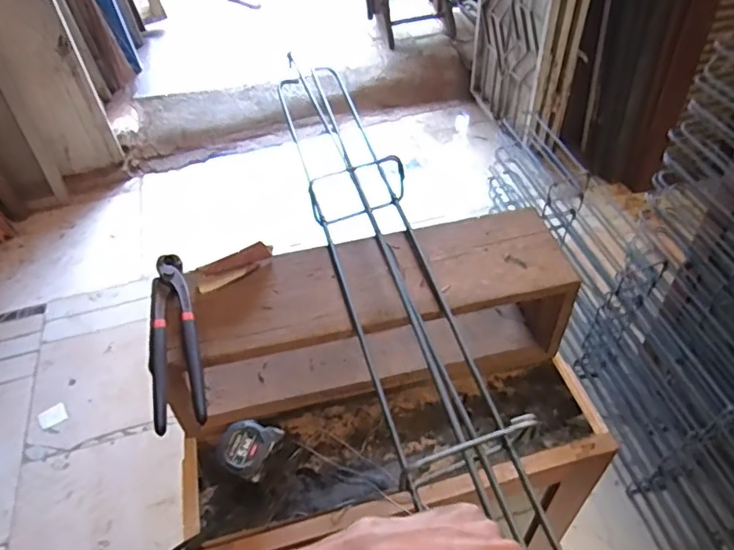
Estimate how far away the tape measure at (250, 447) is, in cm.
63.8
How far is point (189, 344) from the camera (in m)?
0.571
